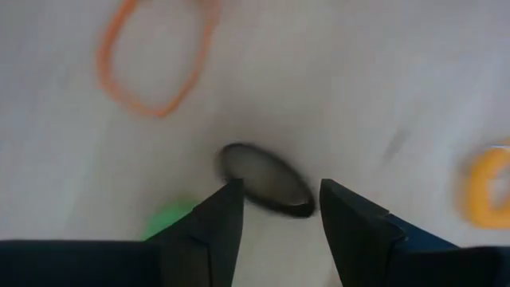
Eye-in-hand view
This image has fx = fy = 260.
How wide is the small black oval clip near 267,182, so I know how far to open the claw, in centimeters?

2.7 cm

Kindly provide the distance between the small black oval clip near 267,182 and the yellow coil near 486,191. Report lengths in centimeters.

13.3 cm

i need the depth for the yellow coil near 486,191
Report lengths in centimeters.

15.3 cm

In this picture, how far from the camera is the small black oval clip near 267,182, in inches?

5.4 in

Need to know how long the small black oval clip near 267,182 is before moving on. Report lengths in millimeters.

59 mm

